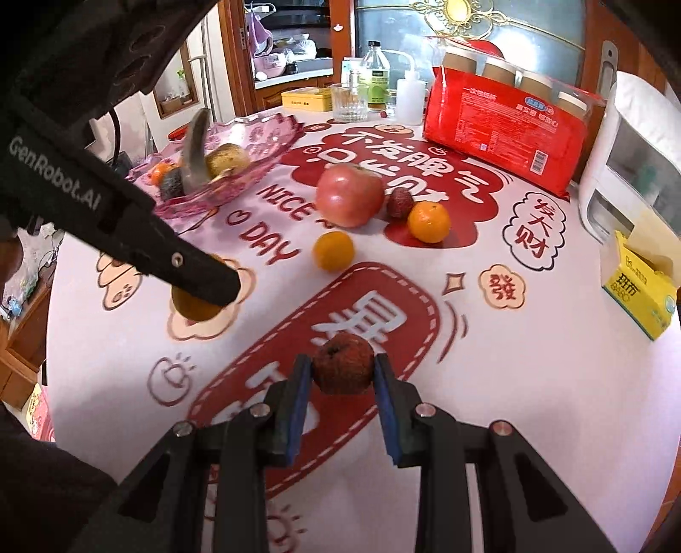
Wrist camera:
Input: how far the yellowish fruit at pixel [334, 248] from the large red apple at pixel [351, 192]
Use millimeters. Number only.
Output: 56
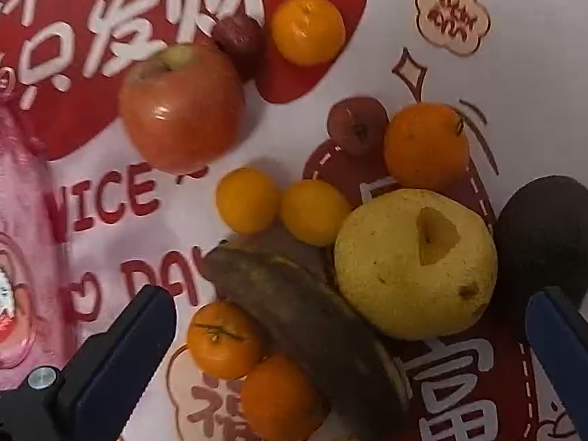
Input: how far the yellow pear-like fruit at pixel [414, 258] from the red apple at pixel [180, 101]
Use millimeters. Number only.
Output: 126
